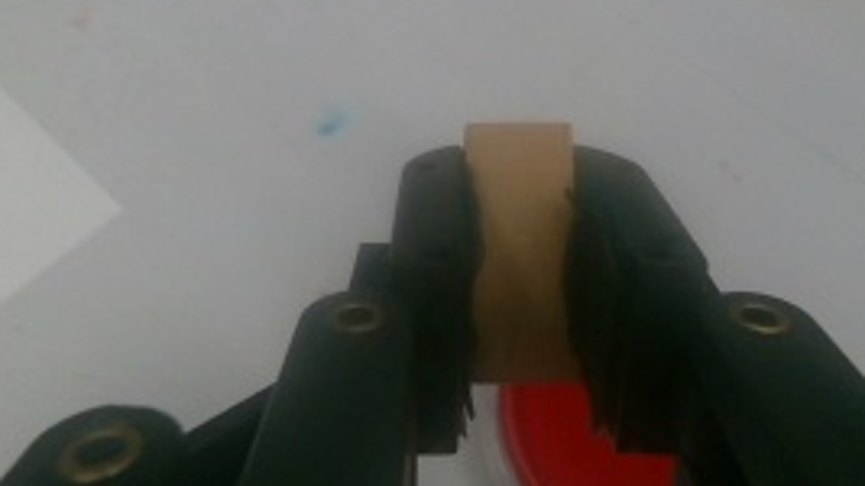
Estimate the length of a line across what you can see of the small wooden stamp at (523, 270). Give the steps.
Physical size ≈ 3.5 cm
Edges: (519, 123), (526, 379)
Size in pixels = √((526 - 519)² + (379 - 123)²) = 256 px
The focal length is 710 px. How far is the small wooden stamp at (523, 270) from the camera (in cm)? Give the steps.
Depth = focal length × physical size / size in pixels = 710 × 3.5 / 256 = 9.7 cm
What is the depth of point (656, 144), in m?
0.246
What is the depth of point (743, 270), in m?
0.226
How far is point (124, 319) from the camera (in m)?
0.192
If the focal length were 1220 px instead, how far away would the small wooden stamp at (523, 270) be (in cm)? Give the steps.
Depth = focal length × physical size / size in pixels = 1220 × 3.5 / 256 = 16.7 cm
